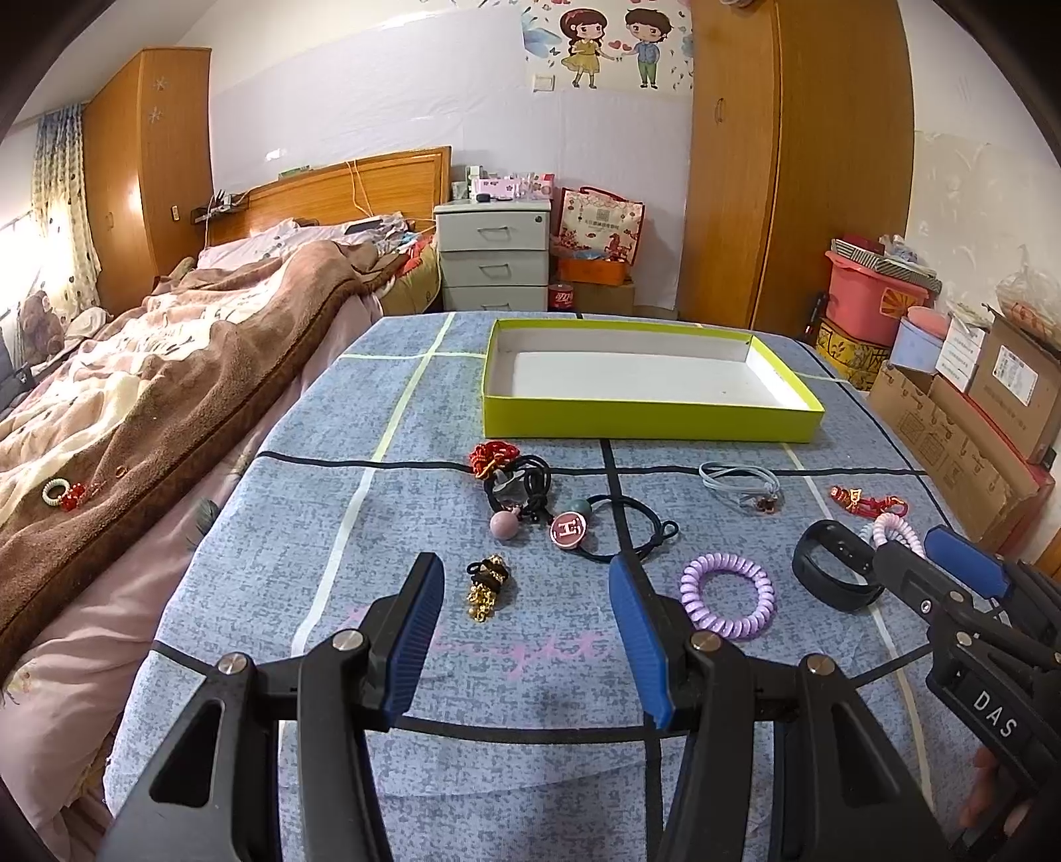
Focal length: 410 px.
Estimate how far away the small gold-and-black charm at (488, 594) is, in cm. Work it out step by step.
Actual size ≈ 2.9 cm
Endpoints: (487, 557), (490, 617)
Size in pixels = √((490 - 487)² + (617 - 557)²) = 60 px
Distance = focal length × actual size / size in pixels = 410 × 2.9 / 60 = 19.8 cm
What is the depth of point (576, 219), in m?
1.44
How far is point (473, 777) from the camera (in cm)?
11.6
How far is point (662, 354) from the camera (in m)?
0.39
